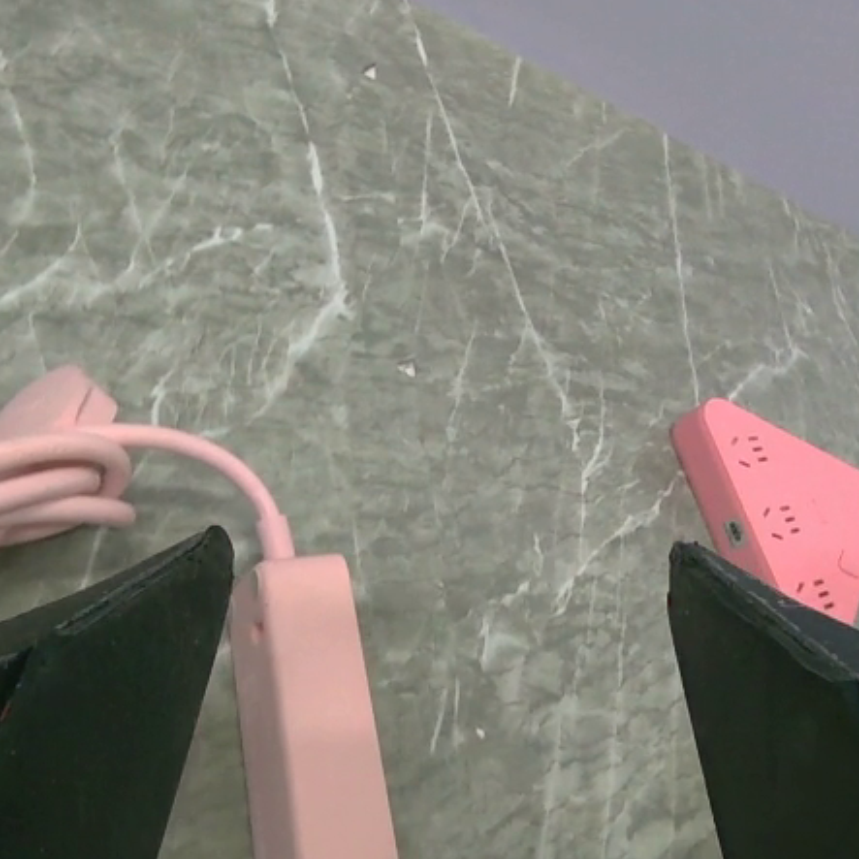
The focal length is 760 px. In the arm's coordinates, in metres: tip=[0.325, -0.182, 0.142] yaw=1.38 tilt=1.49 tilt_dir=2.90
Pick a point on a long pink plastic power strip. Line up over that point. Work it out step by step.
Long pink plastic power strip: at (47, 474)
Going straight down, the gripper lands at: (283, 671)
Gap right in the picture ≈ -0.072 m
Gap up in the picture ≈ 0.040 m
Picture right, in the arm's axes = (cos(yaw), sin(yaw)) = (cos(1.38), sin(1.38)) = (0.190, 0.982)
Picture up, in the arm's axes = (-sin(yaw), cos(yaw)) = (-0.982, 0.190)
Move = gap right * picture right + gap up * picture up = -0.072 * (0.190, 0.982) + 0.040 * (-0.982, 0.190) = (-0.053, -0.063) m
Goal = tip + move = (0.325, -0.182) + (-0.053, -0.063) = (0.272, -0.245) m
Distance to move = sqrt((-0.053)^2 + (-0.063)^2) = 0.082 m
Lined up before moving (within 0.02 m)? 0.082 >= 0.02, so no
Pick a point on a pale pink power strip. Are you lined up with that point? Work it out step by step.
Pale pink power strip: at (797, 516)
Going straight down, the gripper lands at: (283, 671)
Gap right in the picture ≈ 0.267 m
Gap up in the picture ≈ 0.138 m
Picture right, in the arm's axes = (cos(yaw), sin(yaw)) = (cos(1.38), sin(1.38)) = (0.190, 0.982)
Picture up, in the arm's axes = (-sin(yaw), cos(yaw)) = (-0.982, 0.190)
Move = gap right * picture right + gap up * picture up = 0.267 * (0.190, 0.982) + 0.138 * (-0.982, 0.190) = (-0.085, 0.288) m
Goal = tip + move = (0.325, -0.182) + (-0.085, 0.288) = (0.240, 0.106) m
Distance to move = sqrt((-0.085)^2 + 0.288^2) = 0.300 m
Lined up (within 0.02 m)? 0.300 >= 0.02, so no
